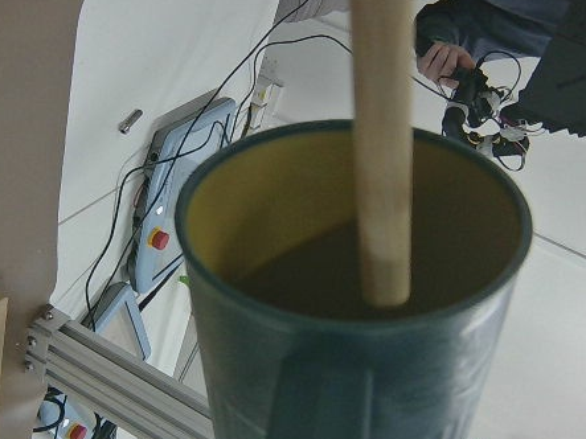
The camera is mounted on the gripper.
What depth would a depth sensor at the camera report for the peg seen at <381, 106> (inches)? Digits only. 4.4
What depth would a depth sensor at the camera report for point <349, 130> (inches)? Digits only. 6.6
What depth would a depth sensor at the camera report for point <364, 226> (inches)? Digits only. 5.3
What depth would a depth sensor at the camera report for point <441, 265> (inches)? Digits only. 6.5
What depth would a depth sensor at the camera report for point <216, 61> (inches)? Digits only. 37.3
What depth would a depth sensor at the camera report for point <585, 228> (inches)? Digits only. 90.0
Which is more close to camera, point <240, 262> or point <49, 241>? point <240, 262>
